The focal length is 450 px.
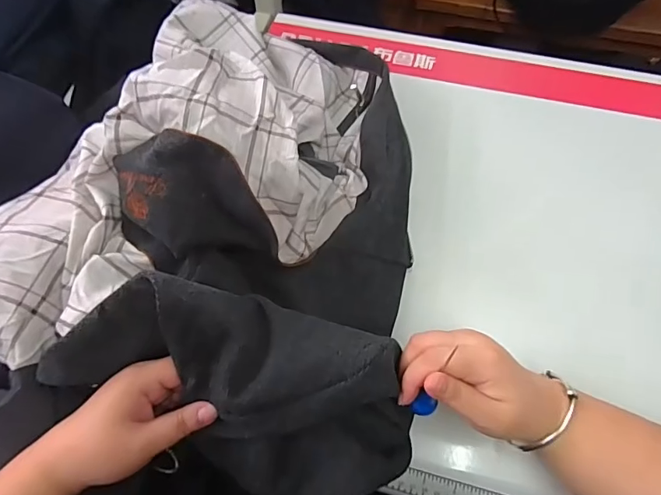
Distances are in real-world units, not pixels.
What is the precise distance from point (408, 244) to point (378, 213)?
0.056 meters

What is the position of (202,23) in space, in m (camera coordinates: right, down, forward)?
(-0.159, -0.278, 0.545)

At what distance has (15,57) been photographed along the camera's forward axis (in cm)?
51.3

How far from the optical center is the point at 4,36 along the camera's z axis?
1.636ft

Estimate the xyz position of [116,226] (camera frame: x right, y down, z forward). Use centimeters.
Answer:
(-18.4, -1.8, 38.8)

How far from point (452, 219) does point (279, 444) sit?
284mm

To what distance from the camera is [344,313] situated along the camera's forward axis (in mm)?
414

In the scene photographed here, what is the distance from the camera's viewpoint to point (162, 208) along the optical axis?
351 mm

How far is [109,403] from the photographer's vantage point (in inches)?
12.53

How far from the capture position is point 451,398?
0.314 metres

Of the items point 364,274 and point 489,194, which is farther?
point 489,194

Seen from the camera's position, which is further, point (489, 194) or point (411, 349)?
point (489, 194)

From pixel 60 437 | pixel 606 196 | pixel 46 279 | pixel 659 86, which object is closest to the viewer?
pixel 60 437

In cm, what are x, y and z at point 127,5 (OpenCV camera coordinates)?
(-26.4, -31.4, 57.1)

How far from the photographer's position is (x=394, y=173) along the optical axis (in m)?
0.455

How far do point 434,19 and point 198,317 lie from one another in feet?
3.752

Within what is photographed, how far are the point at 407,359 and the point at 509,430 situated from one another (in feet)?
0.267

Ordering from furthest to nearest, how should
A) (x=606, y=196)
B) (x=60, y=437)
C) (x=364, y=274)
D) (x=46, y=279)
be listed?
(x=606, y=196)
(x=364, y=274)
(x=46, y=279)
(x=60, y=437)

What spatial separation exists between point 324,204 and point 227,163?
0.325 ft

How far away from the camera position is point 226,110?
350mm

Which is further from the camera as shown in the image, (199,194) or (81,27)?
(81,27)

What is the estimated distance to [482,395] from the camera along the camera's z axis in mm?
316
